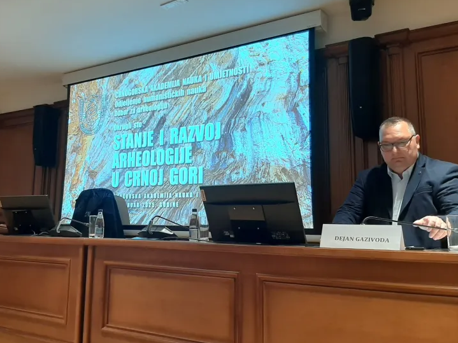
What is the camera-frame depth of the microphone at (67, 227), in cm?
325.3
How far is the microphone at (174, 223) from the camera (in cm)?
308.2
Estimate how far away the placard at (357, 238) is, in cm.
198.6
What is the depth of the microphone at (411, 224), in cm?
206.7
